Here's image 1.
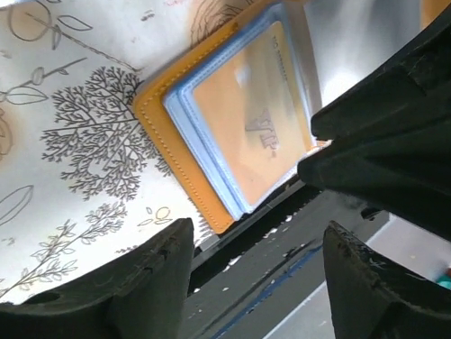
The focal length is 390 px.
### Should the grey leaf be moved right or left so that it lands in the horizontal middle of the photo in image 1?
right

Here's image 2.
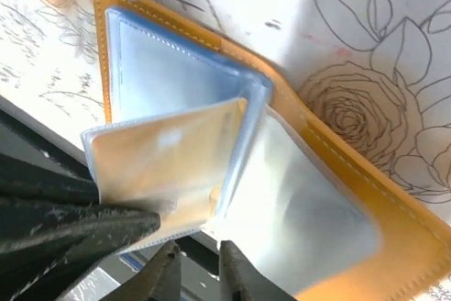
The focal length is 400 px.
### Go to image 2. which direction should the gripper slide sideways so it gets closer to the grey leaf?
right

